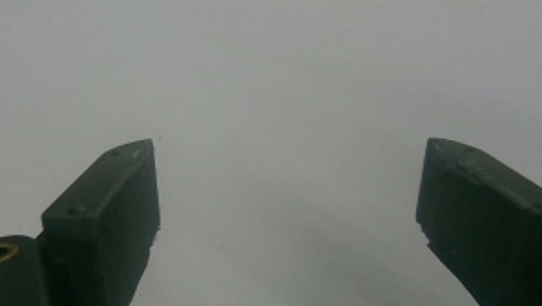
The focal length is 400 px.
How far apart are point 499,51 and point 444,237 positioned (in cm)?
13.2

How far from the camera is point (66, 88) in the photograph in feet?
0.701

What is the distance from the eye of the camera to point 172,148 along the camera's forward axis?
0.182 meters

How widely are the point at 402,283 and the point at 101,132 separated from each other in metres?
0.151

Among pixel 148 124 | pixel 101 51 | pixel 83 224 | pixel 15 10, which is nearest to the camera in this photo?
pixel 83 224

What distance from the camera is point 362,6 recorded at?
0.214 meters

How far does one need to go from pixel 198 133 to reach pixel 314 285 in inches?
3.40

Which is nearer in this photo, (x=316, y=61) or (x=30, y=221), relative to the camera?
(x=30, y=221)

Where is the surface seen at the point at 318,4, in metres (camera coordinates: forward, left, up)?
(0.219, -0.026, 0.081)

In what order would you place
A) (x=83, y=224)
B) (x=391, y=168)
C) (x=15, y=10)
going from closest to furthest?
(x=83, y=224) → (x=391, y=168) → (x=15, y=10)

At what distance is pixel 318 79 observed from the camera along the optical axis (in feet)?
0.630

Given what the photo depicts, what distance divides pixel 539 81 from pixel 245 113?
12.9 cm

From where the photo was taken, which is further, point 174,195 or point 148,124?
point 148,124

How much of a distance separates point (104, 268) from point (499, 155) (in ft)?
0.497

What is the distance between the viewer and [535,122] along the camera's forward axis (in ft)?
0.540

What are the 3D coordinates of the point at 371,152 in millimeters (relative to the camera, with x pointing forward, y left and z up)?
(167, -42, 0)

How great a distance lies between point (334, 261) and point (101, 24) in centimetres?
19.6

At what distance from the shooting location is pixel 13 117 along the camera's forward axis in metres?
0.207

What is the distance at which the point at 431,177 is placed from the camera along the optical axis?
95 millimetres

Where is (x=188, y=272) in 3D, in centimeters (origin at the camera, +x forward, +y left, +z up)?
(15.0, 3.2, -4.6)

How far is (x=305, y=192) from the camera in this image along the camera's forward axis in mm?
162

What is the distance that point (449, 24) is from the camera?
0.650ft

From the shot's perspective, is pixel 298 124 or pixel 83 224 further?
pixel 298 124
